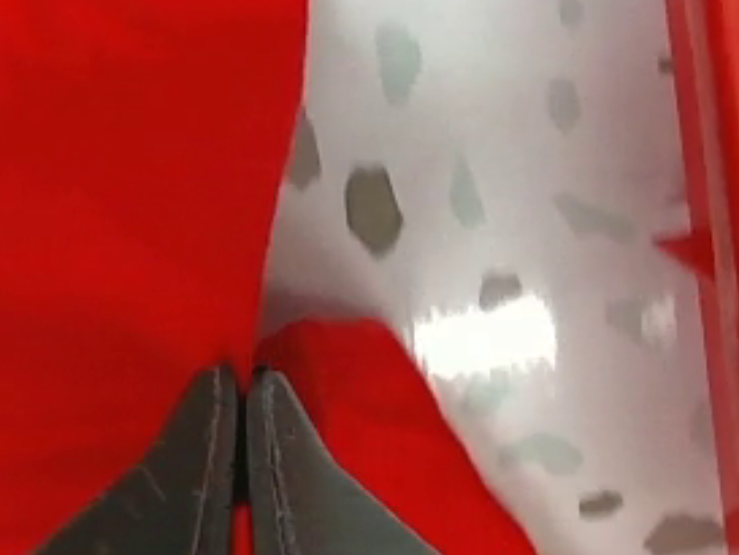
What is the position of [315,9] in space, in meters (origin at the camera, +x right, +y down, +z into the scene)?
(-0.012, -0.057, 0.227)

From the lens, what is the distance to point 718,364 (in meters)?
0.244

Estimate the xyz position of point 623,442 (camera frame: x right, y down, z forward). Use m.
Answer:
(0.058, 0.038, 0.256)

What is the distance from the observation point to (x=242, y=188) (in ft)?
0.743

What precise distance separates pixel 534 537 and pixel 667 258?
0.240ft

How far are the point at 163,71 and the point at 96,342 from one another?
0.060m

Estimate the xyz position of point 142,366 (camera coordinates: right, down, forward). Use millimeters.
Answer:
(-49, 19, 227)

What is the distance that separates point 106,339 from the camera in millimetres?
225

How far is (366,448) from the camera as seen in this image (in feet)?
0.778

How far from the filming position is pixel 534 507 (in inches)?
10.18

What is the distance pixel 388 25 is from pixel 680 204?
7.6cm

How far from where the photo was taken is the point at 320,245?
0.786 ft

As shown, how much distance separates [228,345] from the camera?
22.9cm

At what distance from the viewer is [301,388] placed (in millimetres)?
237

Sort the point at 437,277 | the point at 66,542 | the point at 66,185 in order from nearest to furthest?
the point at 66,542
the point at 66,185
the point at 437,277

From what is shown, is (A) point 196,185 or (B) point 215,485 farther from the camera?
(A) point 196,185

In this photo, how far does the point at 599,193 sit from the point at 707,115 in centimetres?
7.4

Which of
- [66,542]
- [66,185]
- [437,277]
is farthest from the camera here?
[437,277]

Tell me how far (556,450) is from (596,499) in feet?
0.053

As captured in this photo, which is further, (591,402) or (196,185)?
(591,402)

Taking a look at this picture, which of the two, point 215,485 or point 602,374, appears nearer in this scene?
point 215,485

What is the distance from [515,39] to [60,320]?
0.115 meters

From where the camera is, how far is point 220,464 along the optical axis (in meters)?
0.107
